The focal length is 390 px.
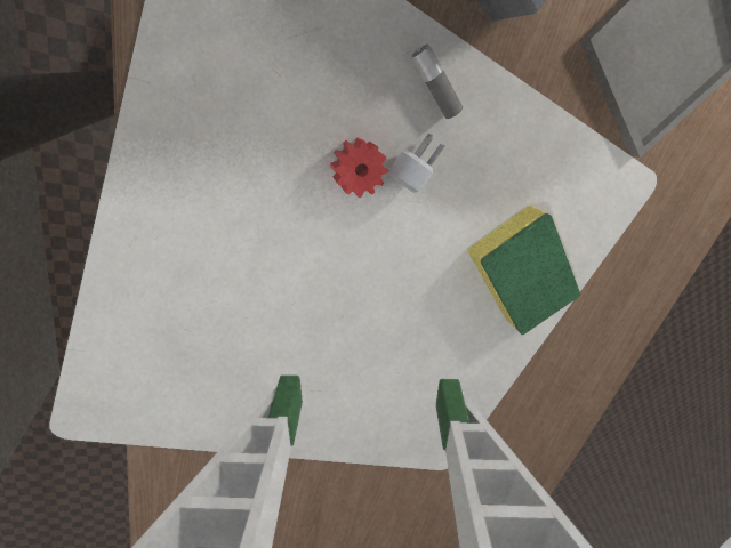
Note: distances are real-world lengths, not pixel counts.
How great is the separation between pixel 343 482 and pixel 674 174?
490 mm

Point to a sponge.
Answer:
[525,268]

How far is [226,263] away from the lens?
0.303m

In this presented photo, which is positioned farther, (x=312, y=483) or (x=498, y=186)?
(x=312, y=483)

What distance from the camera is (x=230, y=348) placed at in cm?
34.0

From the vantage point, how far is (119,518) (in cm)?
145.4

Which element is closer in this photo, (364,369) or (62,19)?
(364,369)

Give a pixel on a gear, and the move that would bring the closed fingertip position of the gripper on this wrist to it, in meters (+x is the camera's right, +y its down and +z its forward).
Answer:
(367, 170), offset (0.000, -0.113, 0.160)

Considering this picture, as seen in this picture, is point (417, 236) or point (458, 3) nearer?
point (458, 3)

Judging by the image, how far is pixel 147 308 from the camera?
303 millimetres

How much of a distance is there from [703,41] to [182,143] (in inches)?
16.44

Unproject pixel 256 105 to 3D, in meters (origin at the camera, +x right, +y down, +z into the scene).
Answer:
(-0.072, -0.112, 0.258)

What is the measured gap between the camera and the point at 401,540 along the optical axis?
1.875 feet

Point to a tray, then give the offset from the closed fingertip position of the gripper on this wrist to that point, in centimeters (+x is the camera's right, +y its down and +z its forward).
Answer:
(658, 63), offset (23.9, -21.0, 19.5)

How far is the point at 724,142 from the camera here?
1.251 feet

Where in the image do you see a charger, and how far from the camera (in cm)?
(415,167), 27.9 cm

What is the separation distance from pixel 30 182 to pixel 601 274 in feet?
3.648

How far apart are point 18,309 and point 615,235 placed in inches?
44.56

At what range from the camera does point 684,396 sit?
84.86 inches

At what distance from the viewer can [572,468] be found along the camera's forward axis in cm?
219.9

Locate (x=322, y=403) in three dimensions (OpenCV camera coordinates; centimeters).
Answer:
(-4.4, 13.3, 40.0)

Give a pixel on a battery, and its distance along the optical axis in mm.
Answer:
(436, 81), 268 mm
